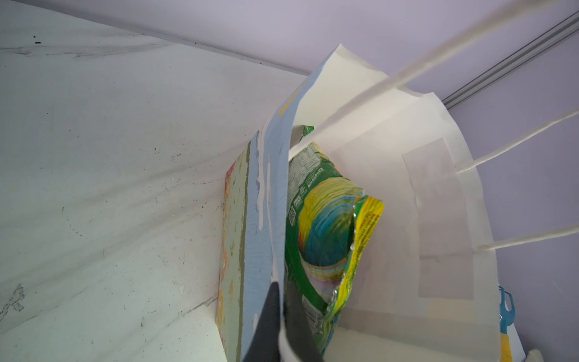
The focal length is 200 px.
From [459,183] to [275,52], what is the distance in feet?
1.46

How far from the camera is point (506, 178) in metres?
0.58

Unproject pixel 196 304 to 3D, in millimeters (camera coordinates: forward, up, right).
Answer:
(281, -163, -123)

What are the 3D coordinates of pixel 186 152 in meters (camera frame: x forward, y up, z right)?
(0.341, 0.041, -0.166)

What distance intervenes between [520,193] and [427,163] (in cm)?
63.3

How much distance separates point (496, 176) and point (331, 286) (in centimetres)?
78.1

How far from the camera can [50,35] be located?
0.32 metres

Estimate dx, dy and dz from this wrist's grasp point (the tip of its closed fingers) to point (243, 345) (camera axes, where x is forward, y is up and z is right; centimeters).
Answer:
(4.1, -5.5, -2.8)

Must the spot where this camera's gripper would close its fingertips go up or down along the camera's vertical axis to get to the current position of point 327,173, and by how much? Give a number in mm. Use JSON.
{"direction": "up", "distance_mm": 53}

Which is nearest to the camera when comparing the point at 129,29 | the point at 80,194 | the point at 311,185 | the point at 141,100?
the point at 311,185

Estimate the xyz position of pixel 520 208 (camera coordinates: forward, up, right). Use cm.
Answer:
(55.7, -7.8, 65.0)

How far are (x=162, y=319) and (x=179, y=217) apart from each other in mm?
124

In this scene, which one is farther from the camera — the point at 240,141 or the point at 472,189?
the point at 240,141

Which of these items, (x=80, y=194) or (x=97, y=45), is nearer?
(x=80, y=194)

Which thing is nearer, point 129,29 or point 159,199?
point 159,199

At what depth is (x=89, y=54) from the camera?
0.33 m

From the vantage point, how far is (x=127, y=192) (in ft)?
0.96

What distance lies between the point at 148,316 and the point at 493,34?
0.87 m

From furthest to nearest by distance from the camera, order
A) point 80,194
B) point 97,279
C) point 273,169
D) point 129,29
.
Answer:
point 129,29
point 80,194
point 97,279
point 273,169

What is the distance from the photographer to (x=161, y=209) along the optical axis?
0.30 meters

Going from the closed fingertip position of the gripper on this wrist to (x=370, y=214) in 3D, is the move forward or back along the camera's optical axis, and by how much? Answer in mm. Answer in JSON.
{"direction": "forward", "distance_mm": 20}

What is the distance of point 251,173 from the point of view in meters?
0.17

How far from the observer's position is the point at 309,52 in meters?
0.48

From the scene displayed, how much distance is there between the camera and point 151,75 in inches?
14.20

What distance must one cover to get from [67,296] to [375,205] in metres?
0.35

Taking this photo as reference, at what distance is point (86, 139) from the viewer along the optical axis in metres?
0.29

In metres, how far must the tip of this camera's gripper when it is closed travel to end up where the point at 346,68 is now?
0.13
